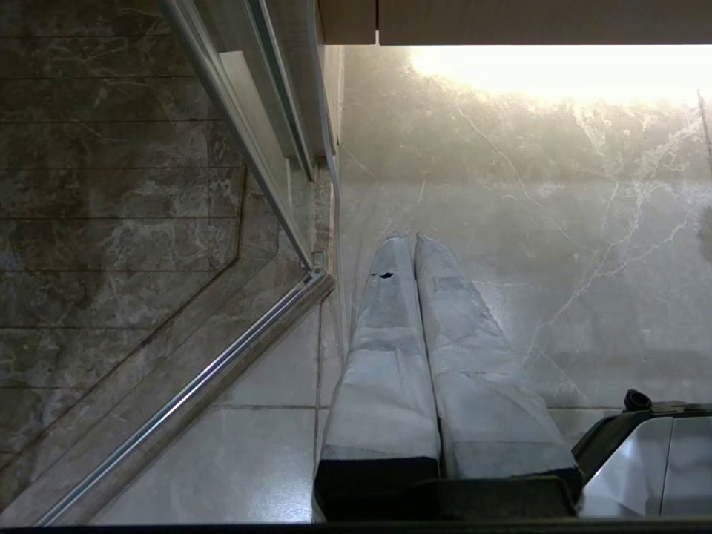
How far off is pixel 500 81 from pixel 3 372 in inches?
32.75

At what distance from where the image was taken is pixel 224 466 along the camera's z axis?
618mm

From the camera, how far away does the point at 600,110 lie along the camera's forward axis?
0.746m

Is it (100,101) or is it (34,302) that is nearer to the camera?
(34,302)

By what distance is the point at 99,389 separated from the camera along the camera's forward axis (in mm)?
636

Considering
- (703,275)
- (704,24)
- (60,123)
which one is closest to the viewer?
(704,24)

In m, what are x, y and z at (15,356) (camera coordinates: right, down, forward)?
(-0.456, 0.120, 0.655)

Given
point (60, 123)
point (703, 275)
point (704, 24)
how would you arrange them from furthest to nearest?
point (60, 123) → point (703, 275) → point (704, 24)

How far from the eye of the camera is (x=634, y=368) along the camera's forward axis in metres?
0.638

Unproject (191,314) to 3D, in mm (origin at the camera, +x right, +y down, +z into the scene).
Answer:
(-222, 65, 657)

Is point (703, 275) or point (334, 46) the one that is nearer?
point (334, 46)

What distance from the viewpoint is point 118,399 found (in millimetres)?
631

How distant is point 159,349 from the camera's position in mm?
647

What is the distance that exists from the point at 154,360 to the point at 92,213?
239 millimetres

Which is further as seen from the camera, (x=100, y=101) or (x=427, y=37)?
(x=100, y=101)

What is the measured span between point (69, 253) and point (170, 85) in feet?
0.974

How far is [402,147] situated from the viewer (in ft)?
2.434

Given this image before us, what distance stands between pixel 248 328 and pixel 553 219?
46.0 centimetres

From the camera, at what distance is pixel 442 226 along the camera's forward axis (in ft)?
2.288

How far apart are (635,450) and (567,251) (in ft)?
1.178

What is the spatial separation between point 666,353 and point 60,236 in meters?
0.862

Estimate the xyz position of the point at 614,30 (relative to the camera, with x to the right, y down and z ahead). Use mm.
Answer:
(280, -256, 518)

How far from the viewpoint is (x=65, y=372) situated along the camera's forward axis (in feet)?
2.114
